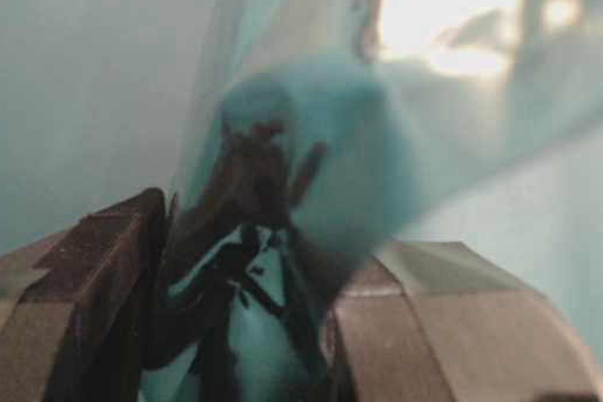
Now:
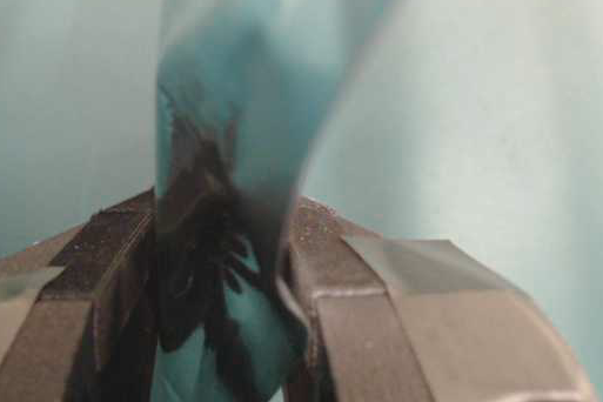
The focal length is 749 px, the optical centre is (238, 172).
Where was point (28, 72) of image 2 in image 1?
[68, 140]
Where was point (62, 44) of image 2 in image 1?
[103, 116]
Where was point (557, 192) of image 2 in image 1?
[565, 309]
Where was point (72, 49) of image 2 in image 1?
[111, 123]
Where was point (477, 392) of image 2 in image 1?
on the gripper
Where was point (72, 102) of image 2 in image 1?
[108, 175]
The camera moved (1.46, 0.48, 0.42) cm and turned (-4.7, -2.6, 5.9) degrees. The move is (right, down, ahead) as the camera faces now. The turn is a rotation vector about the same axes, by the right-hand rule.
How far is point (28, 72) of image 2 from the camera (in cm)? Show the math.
Match in image 1: (68, 140)
Lens distortion: small
Without the rotation = (68, 140) rotated by (4.7, 2.6, -5.9) degrees = (97, 95)
Parallax in x = 97 - 28 = 69 px
Pixels from centre = 97 - 238 = -141 px
Depth = (focal length * move right - pixels from centre * move ahead) / parallax = (749 * 1.46 - (-141) * 0.42) / 69 = (1093.54 - (-59.22)) / 69 = 1152.76 / 69 = 16.7 cm
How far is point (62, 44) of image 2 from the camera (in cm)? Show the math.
Match in image 1: (103, 116)
Lens distortion: small
Without the rotation = (103, 116) rotated by (4.7, 2.6, -5.9) degrees = (129, 67)
Parallax in x = 129 - 62 = 67 px
Pixels from centre = 129 - 238 = -109 px
Depth = (focal length * move right - pixels from centre * move ahead) / parallax = (749 * 1.46 - (-109) * 0.42) / 67 = (1093.54 - (-45.78)) / 67 = 1139.32 / 67 = 17.0 cm
